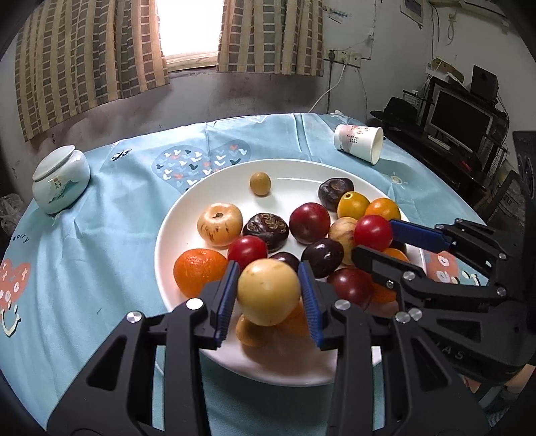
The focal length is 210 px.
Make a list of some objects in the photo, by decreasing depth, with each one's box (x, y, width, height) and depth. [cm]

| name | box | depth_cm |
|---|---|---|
| white paper cup | [334, 124, 49, 41] | 31.6 |
| small brown longan | [250, 172, 21, 24] | 24.4 |
| dark wrinkled date | [318, 178, 36, 34] | 23.3 |
| yellow cherry tomato | [337, 191, 33, 29] | 19.4 |
| dark wrinkled date | [243, 213, 46, 39] | 18.5 |
| yellow cherry tomato | [364, 198, 37, 23] | 16.2 |
| small brown longan | [236, 315, 38, 33] | 11.3 |
| white plate | [154, 159, 270, 227] | 11.2 |

